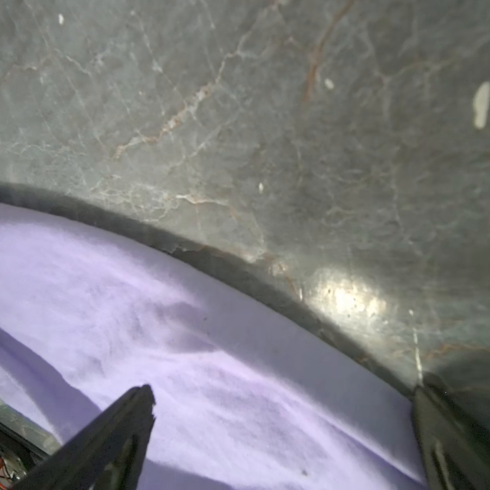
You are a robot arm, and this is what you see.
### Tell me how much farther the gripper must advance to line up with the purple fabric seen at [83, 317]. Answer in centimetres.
6

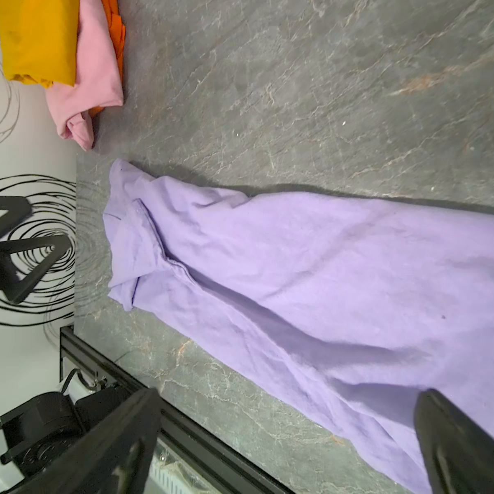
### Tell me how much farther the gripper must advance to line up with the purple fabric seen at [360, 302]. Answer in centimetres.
13

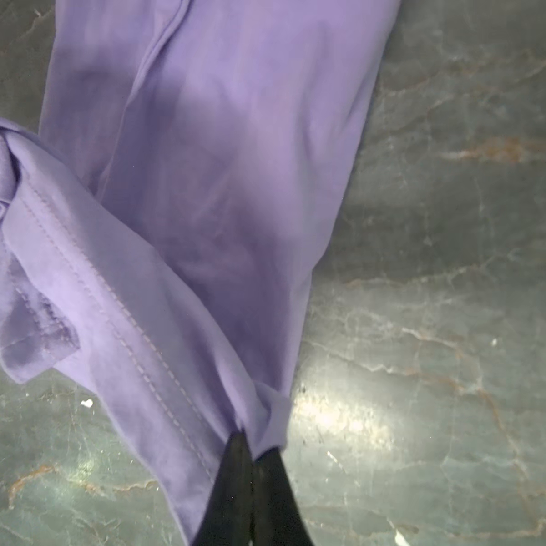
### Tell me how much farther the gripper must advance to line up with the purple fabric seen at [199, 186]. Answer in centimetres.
10

